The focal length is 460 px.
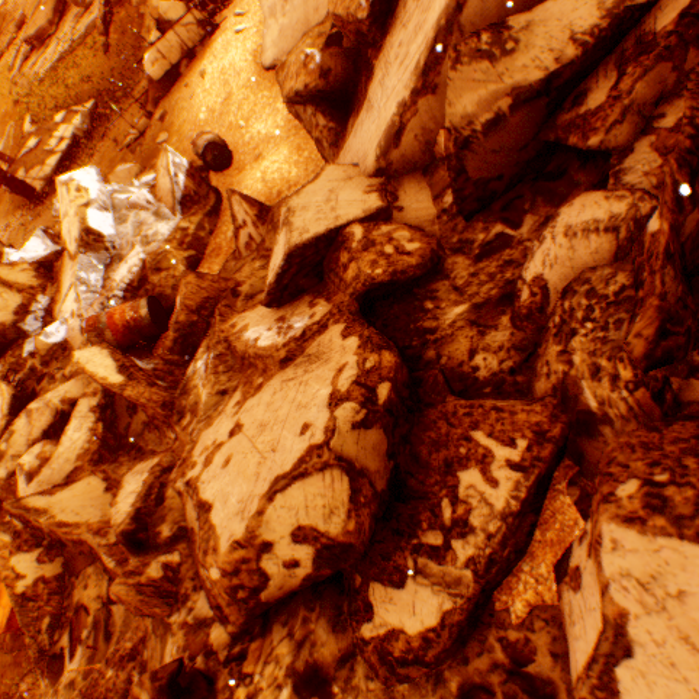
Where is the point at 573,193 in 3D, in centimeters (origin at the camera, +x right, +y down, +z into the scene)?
(176, -123, 353)

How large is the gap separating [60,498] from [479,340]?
427 cm

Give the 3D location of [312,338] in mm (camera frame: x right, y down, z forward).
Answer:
(-290, -94, 3755)

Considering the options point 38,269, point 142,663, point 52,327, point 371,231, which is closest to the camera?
point 142,663

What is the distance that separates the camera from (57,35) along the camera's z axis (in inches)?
811

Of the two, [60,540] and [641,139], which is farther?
[60,540]

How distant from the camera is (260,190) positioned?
7.26 m

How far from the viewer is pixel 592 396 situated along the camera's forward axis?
8.41 feet

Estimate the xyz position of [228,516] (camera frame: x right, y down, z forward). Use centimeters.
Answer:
(-68, 95, 272)

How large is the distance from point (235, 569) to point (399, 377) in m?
1.45

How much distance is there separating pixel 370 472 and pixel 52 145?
59.3ft

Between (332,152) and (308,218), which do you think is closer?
(308,218)

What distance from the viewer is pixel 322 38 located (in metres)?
6.47

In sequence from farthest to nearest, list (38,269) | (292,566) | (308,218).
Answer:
1. (38,269)
2. (308,218)
3. (292,566)

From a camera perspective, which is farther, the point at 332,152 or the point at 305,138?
the point at 305,138

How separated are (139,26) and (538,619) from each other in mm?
20247

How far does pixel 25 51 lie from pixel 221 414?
96.5ft

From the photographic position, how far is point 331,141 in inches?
250

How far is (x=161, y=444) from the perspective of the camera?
17.7 feet

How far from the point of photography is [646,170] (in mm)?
2827

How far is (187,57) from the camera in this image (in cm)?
1094

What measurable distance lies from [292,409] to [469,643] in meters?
1.74

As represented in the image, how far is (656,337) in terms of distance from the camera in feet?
6.33
